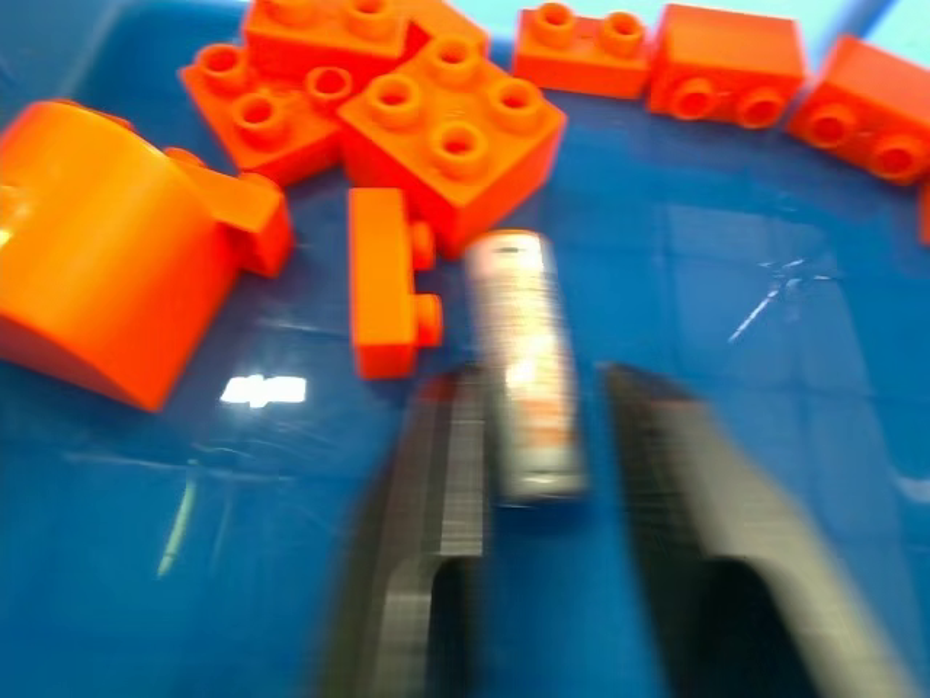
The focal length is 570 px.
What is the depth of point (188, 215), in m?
0.095
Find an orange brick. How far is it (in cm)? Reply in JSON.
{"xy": [446, 130], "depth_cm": 11.0}
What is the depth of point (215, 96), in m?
0.125
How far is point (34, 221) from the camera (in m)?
0.081
